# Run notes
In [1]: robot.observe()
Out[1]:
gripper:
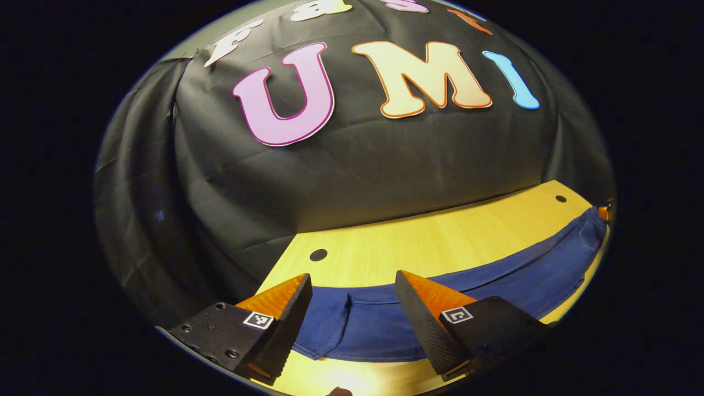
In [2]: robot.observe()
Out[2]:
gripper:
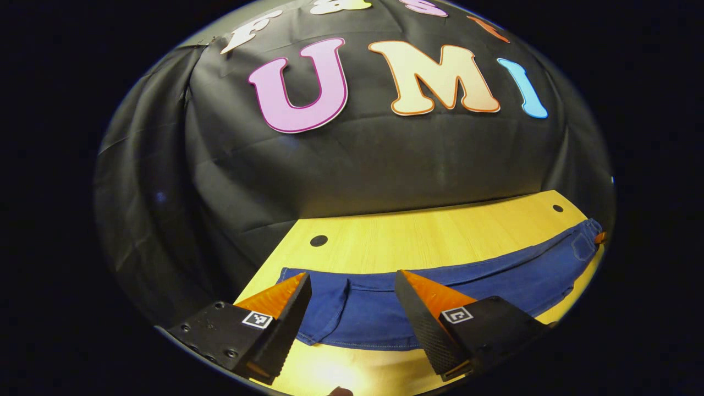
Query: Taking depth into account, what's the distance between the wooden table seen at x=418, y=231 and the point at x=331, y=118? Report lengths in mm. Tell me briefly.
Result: Roughly 407 mm in a straight line.
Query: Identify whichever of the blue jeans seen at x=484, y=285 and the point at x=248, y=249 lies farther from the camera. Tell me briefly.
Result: The point at x=248, y=249, by depth.
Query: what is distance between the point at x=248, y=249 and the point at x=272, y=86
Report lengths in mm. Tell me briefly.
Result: They're about 787 mm apart.
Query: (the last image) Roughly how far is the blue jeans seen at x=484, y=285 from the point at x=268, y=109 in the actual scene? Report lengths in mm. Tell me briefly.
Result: About 693 mm, straight-line.
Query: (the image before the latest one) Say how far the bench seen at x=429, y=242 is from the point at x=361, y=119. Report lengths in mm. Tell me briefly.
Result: I get 379 mm.
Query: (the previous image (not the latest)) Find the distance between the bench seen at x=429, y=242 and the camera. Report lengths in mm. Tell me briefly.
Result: Somewhere near 400 mm.
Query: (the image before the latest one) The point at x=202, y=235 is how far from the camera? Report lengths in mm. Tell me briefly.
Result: It's 549 mm away.
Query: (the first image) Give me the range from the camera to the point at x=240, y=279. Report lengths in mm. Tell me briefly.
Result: Maybe 649 mm.
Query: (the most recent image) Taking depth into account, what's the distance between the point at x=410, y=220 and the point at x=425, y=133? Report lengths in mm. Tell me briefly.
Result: Approximately 285 mm.
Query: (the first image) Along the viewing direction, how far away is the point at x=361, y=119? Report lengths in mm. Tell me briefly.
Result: 373 mm, roughly.
